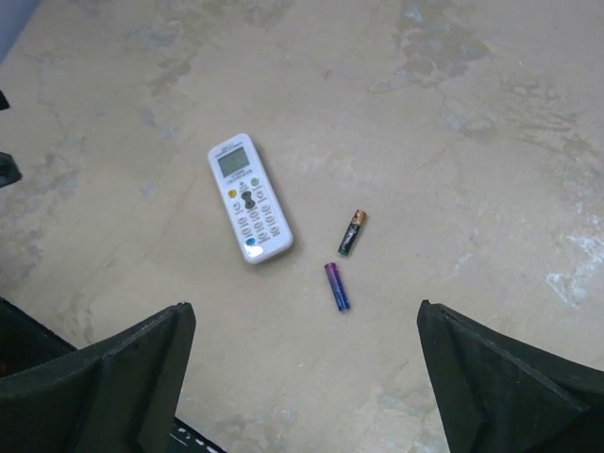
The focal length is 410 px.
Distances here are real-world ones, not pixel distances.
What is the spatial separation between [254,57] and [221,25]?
72mm

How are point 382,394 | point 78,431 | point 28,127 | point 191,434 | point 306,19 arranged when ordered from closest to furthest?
point 78,431
point 382,394
point 191,434
point 306,19
point 28,127

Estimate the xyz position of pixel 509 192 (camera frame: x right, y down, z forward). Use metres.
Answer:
(0.179, -0.029, 0.348)

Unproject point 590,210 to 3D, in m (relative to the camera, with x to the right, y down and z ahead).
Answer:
(0.236, -0.013, 0.326)

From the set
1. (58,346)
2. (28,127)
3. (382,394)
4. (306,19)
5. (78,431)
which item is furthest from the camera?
(28,127)

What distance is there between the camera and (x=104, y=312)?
0.43 meters

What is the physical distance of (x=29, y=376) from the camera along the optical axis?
0.264ft

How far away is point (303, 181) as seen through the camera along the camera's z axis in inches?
15.96

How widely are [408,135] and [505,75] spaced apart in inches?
4.17

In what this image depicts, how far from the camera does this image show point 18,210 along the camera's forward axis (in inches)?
19.74

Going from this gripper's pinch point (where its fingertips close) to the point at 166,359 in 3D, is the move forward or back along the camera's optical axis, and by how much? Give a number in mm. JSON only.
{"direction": "back", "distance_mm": 28}

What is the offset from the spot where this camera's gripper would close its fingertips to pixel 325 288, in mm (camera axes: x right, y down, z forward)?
(19, 28, 222)

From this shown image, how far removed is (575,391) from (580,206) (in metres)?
0.33

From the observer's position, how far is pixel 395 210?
1.218 feet

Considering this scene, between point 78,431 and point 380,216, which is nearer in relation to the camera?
point 78,431

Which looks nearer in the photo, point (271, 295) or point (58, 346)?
point (271, 295)

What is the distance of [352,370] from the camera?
13.52 inches

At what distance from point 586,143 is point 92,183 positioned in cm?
50.7

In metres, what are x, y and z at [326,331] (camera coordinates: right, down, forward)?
(0.021, 0.092, 0.359)

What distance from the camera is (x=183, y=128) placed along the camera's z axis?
46.6 cm

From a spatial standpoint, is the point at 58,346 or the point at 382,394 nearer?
the point at 382,394

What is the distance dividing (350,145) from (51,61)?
0.45 metres

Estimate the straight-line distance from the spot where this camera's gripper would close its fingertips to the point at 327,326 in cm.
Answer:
22.1

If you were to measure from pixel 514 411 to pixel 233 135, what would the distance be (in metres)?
0.41

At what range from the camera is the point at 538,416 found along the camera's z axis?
7.1 cm

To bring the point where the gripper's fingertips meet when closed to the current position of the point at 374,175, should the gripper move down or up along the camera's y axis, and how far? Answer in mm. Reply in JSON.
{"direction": "up", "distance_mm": 77}

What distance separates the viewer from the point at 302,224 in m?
0.39
